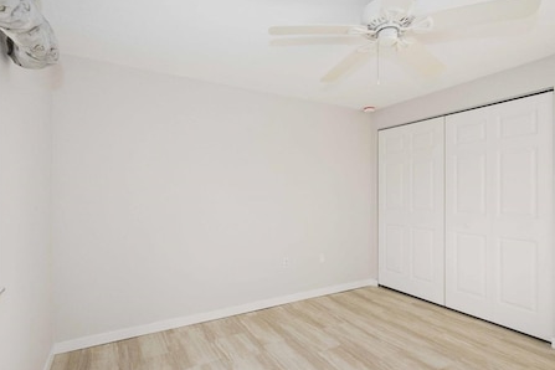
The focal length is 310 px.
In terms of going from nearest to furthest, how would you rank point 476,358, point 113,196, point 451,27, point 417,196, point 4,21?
point 4,21 → point 451,27 → point 476,358 → point 113,196 → point 417,196

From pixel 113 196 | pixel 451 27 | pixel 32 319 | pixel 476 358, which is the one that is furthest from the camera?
pixel 113 196

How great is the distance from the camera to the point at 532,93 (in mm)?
2656

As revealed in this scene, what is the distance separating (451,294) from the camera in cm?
326

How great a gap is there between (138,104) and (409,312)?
3428mm

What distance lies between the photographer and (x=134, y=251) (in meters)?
2.82

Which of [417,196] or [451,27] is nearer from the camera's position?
[451,27]

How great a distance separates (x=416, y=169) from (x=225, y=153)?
2287 mm

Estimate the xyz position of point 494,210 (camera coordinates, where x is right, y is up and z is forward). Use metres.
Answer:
(2.12, -0.25, 2.90)

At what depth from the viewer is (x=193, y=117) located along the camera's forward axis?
312cm

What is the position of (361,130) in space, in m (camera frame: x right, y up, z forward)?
(1.19, 0.75, 4.25)

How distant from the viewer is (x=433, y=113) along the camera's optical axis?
347cm

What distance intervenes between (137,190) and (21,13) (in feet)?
6.18

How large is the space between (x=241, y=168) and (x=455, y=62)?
89.0 inches

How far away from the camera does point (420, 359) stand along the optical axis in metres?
2.30

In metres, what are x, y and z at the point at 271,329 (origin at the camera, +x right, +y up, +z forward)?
(-0.05, -1.37, 2.89)

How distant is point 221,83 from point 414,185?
100 inches

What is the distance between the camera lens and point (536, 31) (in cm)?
214

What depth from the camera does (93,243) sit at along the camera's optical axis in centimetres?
267

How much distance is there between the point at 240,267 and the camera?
333cm

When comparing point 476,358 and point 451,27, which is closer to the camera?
point 451,27

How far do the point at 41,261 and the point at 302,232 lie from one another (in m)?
2.50
